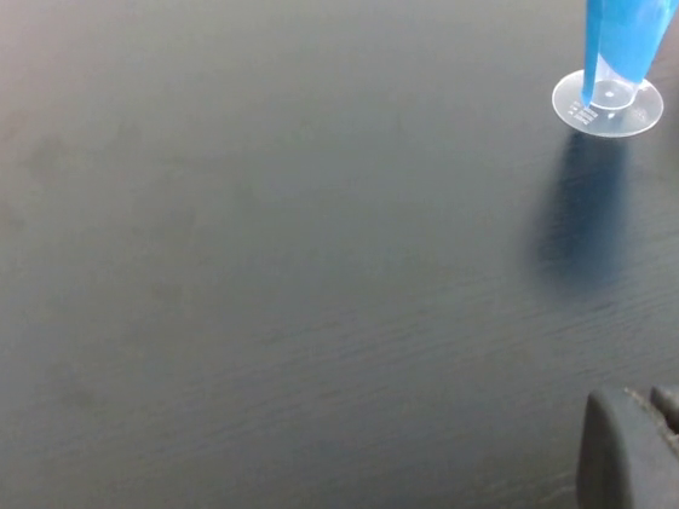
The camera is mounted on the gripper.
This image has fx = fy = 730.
the depth at the bare black table at (275, 260)? (Unit: cm) A rough figure will do. Don't use digits. -> thirty-two centimetres
what depth is the point at (551, 311) at
(Unit: cm) A rough figure will do. Don't use digits. -> twenty-nine centimetres
What's the z-distance of the point at (239, 261) from the camera? (Unit: cm) A rough figure will do. Don't use digits. -> thirty-two centimetres
How long would a straight line from the bare black table at (275, 260) to the point at (535, 198) be? (Unit: cm) A rough figure will do. Don't use digits. -> twelve centimetres
i need the depth for the point at (535, 198)
(Unit: cm) A rough figure will do. Don't use digits. -> thirty-three centimetres
what is distance of the point at (665, 259) to the camera
(Unit: cm) A rough figure will do. Don't use digits. -> thirty centimetres
How far is the point at (144, 426) from me, looking through this camera? (Unit: cm) A rough figure will do. Don't use digits. -> twenty-seven centimetres
What depth would a depth sensor at the camera report for the point at (398, 453)? (Unit: cm) A rough figure will do. Don't use digits. -> twenty-five centimetres
